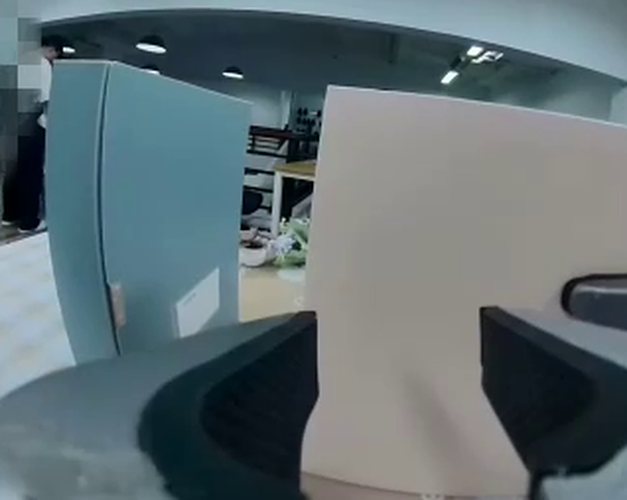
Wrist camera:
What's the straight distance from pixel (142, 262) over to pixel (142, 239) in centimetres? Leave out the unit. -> 1.9
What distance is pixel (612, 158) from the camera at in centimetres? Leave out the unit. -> 10.3
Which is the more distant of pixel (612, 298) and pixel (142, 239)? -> pixel (142, 239)
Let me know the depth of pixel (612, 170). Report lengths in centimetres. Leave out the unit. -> 10.5
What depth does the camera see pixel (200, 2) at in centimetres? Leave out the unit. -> 235.0
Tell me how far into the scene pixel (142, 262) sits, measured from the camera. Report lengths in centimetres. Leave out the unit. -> 23.8
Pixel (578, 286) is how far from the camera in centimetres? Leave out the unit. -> 12.6
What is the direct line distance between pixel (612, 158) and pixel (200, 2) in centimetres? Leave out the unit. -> 352.4
